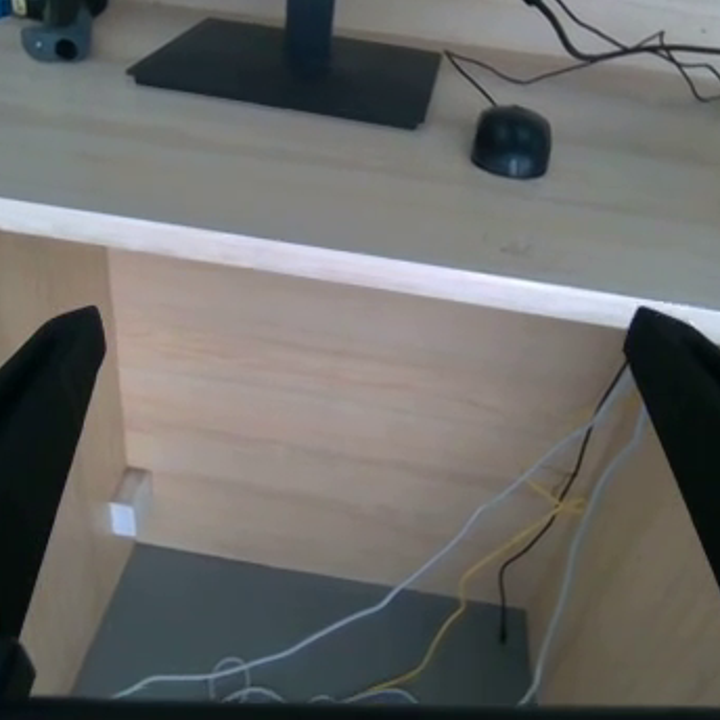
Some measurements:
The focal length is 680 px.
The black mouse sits 43.2 centimeters from the camera.
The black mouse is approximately 4.8 centimeters in width.
